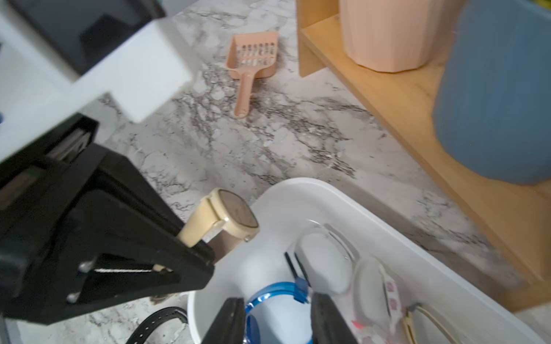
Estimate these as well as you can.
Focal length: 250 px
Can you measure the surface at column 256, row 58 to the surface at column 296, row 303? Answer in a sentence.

I get 37cm.

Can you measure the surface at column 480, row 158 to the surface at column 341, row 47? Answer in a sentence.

I get 20cm.

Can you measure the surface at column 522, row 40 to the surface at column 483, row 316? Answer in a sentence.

I get 17cm.

